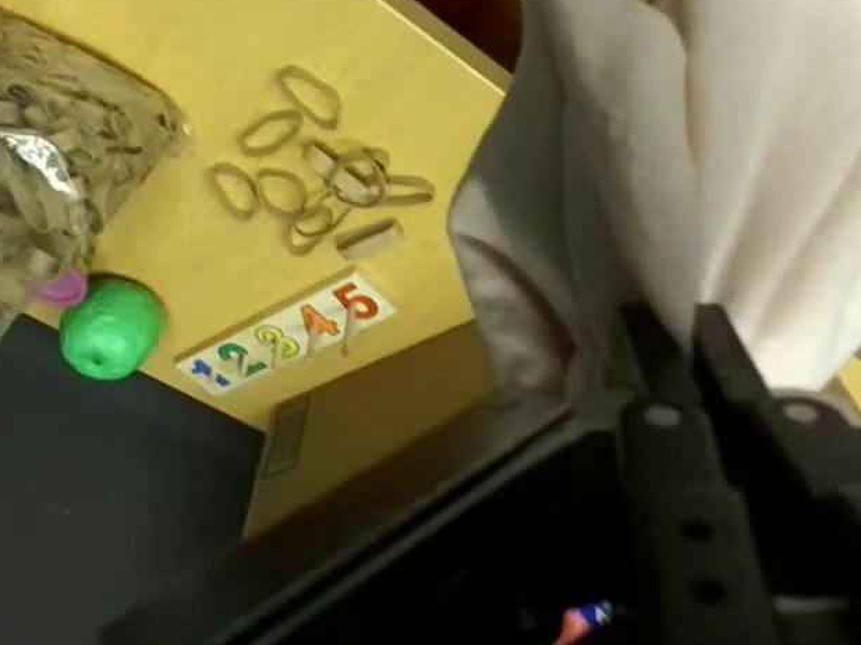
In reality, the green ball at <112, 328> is 3.4 inches wide.
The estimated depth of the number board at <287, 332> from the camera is 34.8 inches.
